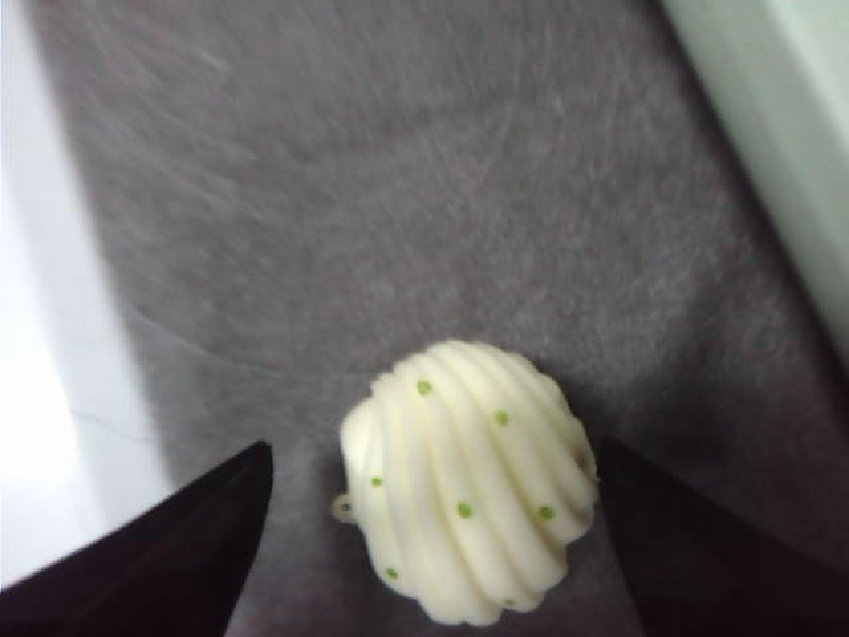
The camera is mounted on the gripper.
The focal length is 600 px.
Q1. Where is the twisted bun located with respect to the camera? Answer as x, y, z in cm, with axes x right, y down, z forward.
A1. (0.5, 3.3, 10.8)

